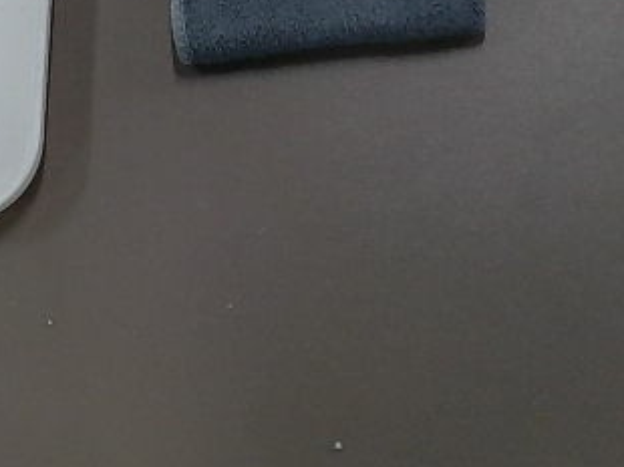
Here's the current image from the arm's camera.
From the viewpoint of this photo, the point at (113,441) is 351 millimetres away.
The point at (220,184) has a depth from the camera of 370 millimetres.
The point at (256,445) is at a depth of 345 millimetres.
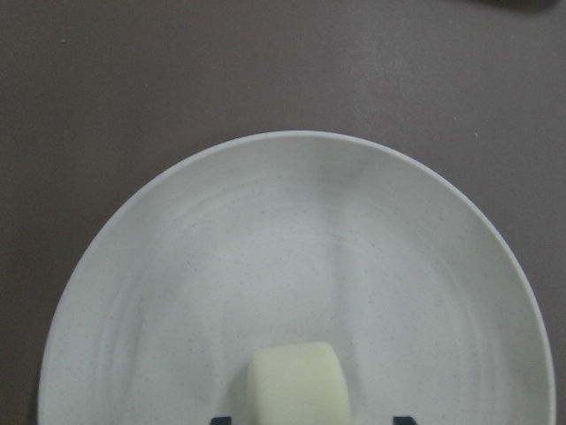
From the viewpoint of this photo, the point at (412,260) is 192 millimetres away.
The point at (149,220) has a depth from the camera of 173 millimetres.
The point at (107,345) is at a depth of 166 millimetres.
